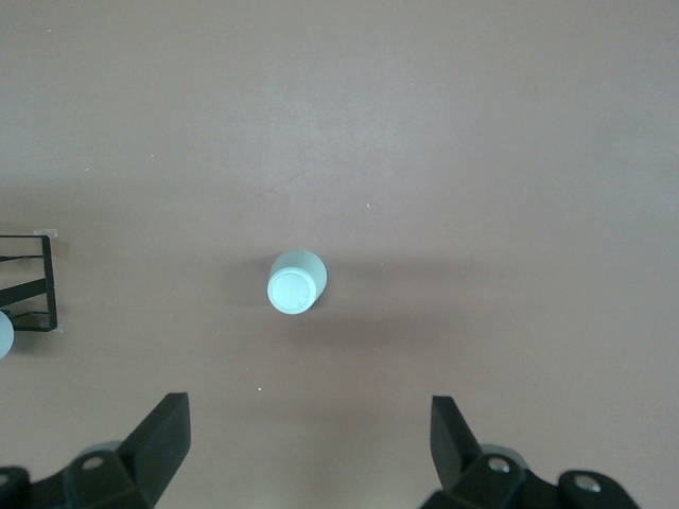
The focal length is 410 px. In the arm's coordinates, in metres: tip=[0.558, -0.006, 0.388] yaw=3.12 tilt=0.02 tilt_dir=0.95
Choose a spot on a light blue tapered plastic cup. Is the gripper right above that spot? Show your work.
Light blue tapered plastic cup: at (298, 278)
Going straight down, the gripper lands at: (333, 263)
Error right in the image ≈ -0.039 m
Error up in the image ≈ -0.004 m
Image right, in the arm's axes = (cos(yaw), sin(yaw)) = (cos(3.12), sin(3.12)) = (-1.000, 0.022)
Image up, in the arm's axes = (-sin(yaw), cos(yaw)) = (-0.022, -1.000)
Move = error right · image right + error up · image up = -0.039 · (-1.000, 0.022) + (-0.004) · (-0.022, -1.000) = (0.039, 0.003) m
New position = tip + move = (0.558, -0.006) + (0.039, 0.003) = (0.597, -0.003) m
Length of the move = √(0.039² + 0.003²) = 0.039 m
Lined up (within 0.02 m)? 0.039 ≥ 0.02, so no
